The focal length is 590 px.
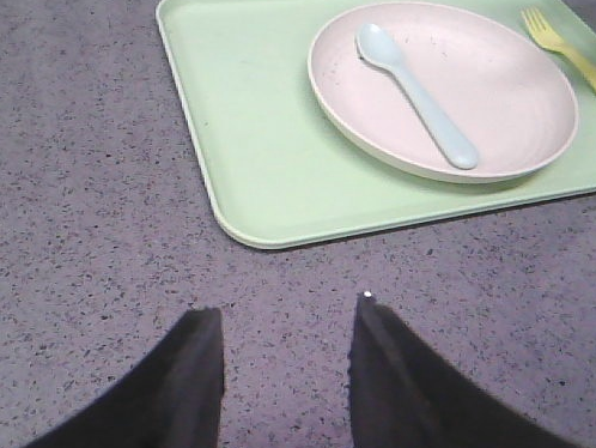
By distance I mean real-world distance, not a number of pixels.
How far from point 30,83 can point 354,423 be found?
384mm

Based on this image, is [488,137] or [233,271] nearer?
[233,271]

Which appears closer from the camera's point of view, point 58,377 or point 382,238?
point 58,377

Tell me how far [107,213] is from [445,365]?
0.295m

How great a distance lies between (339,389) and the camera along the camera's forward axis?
0.303 m

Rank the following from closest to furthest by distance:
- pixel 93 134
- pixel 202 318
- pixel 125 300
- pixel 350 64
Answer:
1. pixel 202 318
2. pixel 125 300
3. pixel 93 134
4. pixel 350 64

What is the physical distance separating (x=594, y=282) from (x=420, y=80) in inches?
7.68

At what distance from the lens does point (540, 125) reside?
0.436 meters

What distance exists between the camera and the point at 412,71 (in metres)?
0.469

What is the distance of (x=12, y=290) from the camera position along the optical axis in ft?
1.022

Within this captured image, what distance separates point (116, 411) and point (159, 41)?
0.428 metres

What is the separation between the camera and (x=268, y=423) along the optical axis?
0.288m

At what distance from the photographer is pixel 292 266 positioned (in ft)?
1.134

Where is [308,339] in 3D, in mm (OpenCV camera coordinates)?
(5, 62, 319)

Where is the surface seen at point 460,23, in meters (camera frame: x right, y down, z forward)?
(0.135, -0.168, 0.491)

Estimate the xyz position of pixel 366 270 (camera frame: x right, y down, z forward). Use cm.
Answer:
(4.1, 2.7, 35.2)

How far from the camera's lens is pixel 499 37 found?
18.99 inches

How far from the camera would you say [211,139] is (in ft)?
1.309

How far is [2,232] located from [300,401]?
0.630 feet

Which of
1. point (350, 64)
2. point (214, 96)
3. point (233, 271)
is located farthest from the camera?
point (350, 64)

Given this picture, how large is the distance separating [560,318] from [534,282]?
2.6cm

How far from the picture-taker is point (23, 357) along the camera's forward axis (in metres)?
0.290
